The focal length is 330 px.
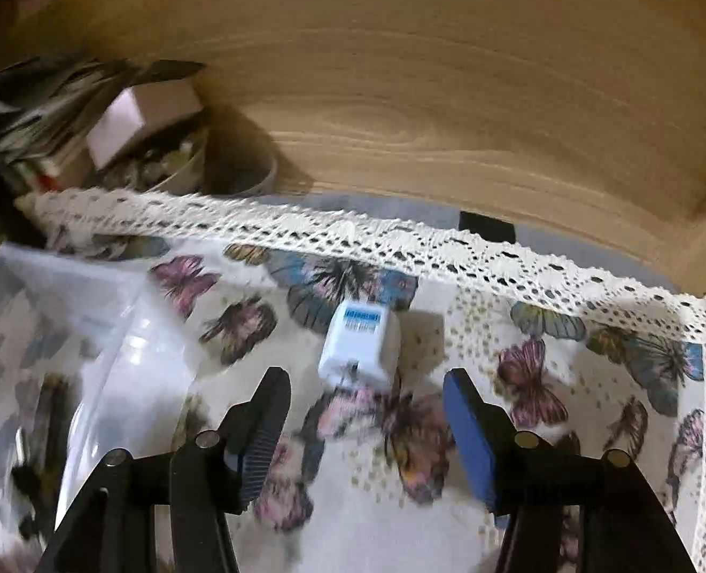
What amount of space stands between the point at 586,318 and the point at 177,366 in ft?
0.81

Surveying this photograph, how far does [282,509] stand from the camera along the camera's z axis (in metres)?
0.12

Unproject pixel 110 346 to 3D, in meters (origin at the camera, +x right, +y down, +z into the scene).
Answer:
(-0.157, 0.037, 0.169)

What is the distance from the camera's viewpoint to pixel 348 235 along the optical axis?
19.5cm

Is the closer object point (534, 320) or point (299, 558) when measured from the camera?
point (299, 558)

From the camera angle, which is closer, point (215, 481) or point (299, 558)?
point (215, 481)

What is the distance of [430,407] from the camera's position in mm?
152

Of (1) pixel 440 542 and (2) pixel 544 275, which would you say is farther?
(2) pixel 544 275

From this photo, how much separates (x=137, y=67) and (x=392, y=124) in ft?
0.77

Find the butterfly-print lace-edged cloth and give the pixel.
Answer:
(600, 391)

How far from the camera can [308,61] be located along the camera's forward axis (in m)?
0.19

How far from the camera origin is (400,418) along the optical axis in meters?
0.15

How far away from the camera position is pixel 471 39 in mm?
152

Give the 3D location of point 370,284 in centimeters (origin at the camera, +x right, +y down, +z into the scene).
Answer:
(1.0, -0.1, 19.0)

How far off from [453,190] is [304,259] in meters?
0.14

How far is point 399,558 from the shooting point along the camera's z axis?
110 mm

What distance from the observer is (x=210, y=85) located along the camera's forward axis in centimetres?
21.3

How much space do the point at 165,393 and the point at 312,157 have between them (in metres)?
0.20
